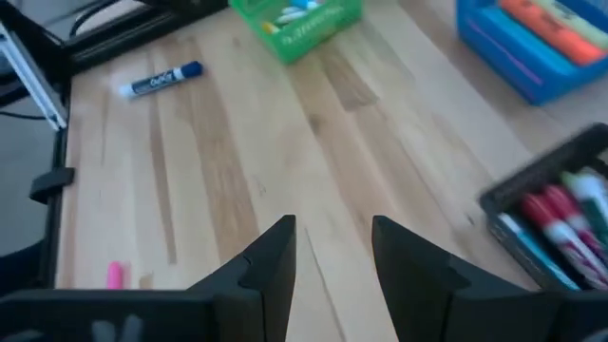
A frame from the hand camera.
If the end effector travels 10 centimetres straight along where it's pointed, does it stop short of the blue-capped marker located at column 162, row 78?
Yes.
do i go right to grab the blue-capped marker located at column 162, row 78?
No.
